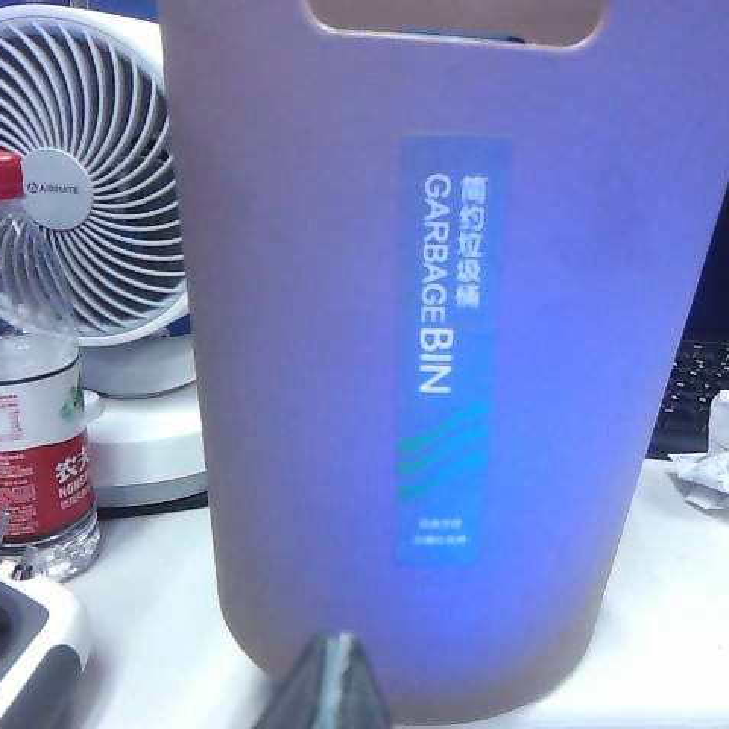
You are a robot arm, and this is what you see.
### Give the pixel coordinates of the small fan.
<73, 198>

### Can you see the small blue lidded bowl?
no

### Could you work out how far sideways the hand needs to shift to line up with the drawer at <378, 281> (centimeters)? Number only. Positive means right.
drawer not visible

